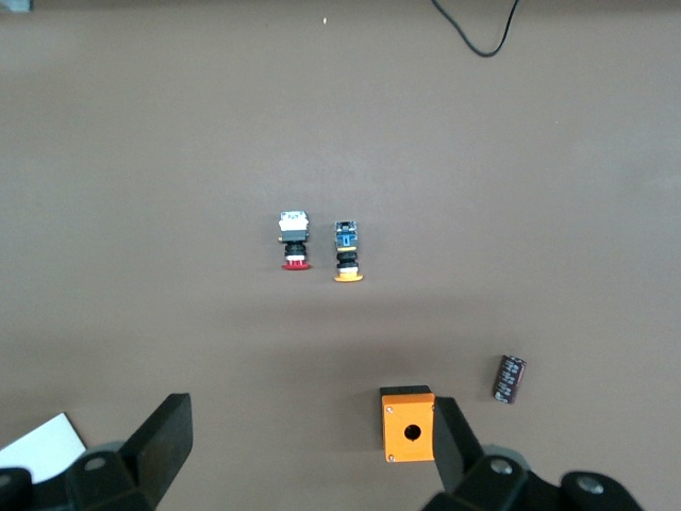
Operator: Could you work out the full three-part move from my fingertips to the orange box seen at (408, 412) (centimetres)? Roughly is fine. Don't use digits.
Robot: Right: ten centimetres, down: eighteen centimetres and forward: thirty-five centimetres.
